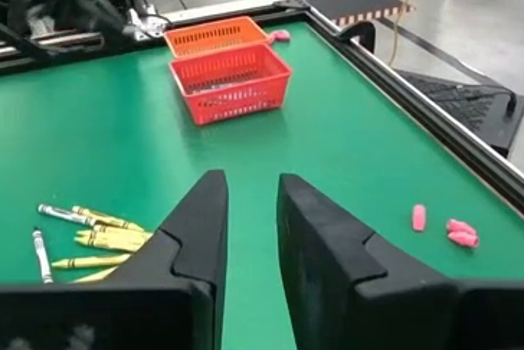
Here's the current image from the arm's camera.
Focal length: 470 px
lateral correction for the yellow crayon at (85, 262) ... left: 130 millimetres
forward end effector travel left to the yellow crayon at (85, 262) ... 277 millimetres
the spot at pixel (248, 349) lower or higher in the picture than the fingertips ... lower
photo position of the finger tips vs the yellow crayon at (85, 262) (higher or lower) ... higher
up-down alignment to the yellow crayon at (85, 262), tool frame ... down: 239 millimetres
